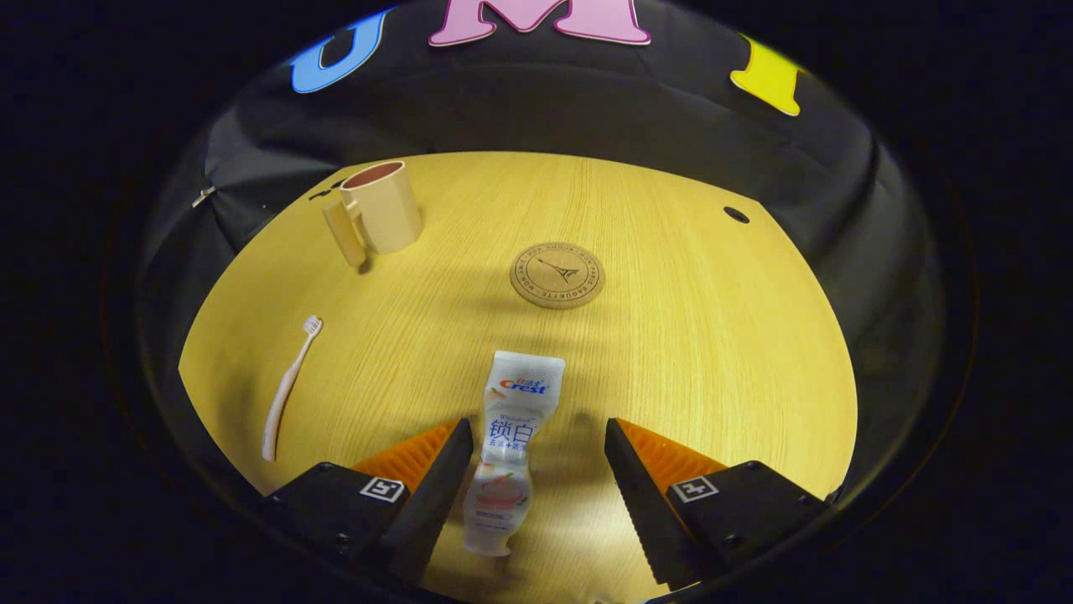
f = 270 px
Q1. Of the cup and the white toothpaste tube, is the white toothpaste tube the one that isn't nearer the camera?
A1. no

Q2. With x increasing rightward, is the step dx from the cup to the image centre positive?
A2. yes

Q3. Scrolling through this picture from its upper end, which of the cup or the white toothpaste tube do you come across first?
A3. the cup

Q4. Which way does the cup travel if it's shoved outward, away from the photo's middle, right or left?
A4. left

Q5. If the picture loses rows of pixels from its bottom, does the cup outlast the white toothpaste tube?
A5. yes

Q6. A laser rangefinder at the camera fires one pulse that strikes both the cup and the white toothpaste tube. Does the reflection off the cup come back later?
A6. yes

